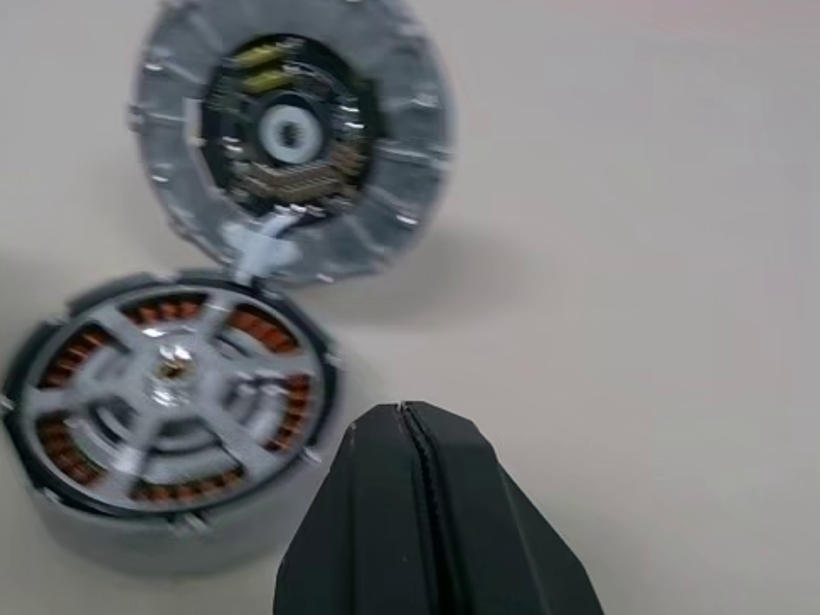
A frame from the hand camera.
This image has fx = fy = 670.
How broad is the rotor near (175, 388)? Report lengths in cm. Around 9.1 centimetres
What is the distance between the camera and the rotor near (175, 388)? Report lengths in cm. Around 19.2 centimetres
